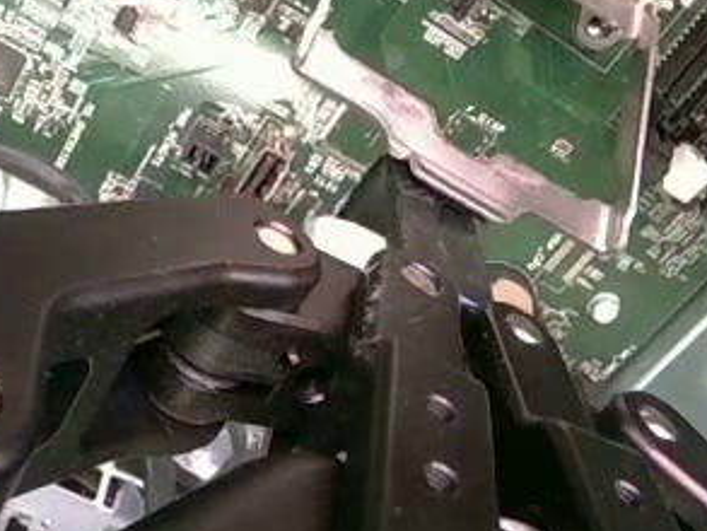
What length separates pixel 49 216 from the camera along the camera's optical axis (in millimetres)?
96

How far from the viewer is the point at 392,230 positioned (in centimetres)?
14.7

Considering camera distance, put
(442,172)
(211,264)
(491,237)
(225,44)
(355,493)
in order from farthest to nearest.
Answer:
(491,237)
(225,44)
(442,172)
(211,264)
(355,493)

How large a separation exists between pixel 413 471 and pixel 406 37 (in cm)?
13.0

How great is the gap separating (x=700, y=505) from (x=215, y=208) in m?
0.07

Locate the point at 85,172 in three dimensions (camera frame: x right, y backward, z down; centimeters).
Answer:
(-5.9, -21.0, -2.0)

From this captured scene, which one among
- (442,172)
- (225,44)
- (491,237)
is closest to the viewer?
(442,172)

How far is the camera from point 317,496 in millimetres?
83

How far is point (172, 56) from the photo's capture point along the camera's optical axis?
197 mm

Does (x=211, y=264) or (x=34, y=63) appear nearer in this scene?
(x=211, y=264)

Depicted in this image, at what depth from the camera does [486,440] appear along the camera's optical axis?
93mm

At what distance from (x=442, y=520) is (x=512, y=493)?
29mm

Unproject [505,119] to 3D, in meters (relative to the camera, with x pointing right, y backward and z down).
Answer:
(0.032, -0.205, -0.031)

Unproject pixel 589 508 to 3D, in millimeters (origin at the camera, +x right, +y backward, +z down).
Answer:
(22, -90, 23)

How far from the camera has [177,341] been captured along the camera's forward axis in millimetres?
109

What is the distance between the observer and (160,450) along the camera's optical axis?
0.10 m

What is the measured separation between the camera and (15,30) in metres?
0.19

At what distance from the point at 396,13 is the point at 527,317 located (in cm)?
7.9

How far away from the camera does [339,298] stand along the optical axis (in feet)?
0.41

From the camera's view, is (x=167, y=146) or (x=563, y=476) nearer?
(x=563, y=476)

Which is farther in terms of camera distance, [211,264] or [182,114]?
[182,114]

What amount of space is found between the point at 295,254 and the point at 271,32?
88 mm
